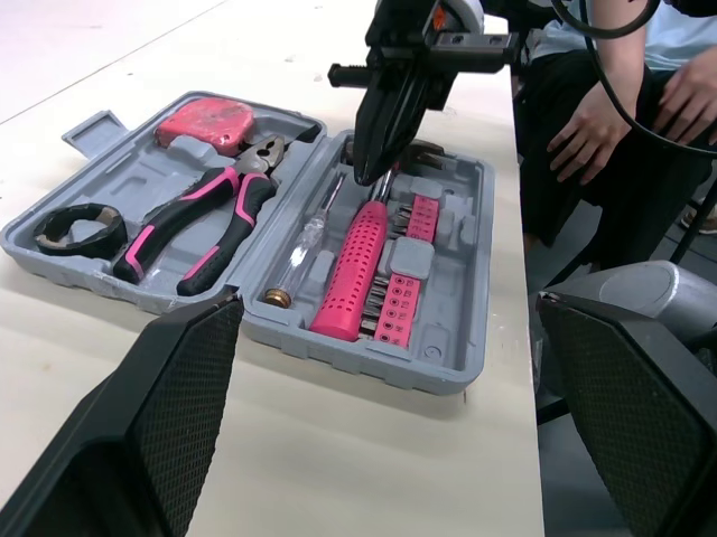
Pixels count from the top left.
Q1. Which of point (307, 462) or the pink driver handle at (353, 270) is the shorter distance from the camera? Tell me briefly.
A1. Point (307, 462) is nearer the lens.

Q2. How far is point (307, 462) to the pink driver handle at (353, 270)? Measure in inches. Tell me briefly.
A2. About 3.8in.

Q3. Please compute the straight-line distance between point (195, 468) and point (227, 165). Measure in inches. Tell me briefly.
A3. Close to 10.2in.

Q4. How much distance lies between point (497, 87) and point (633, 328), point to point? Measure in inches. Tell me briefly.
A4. Looks like 21.1in.

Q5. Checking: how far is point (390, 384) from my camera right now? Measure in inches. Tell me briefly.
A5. Depth: 8.3in.

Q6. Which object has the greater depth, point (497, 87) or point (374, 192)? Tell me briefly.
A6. It would be point (497, 87).

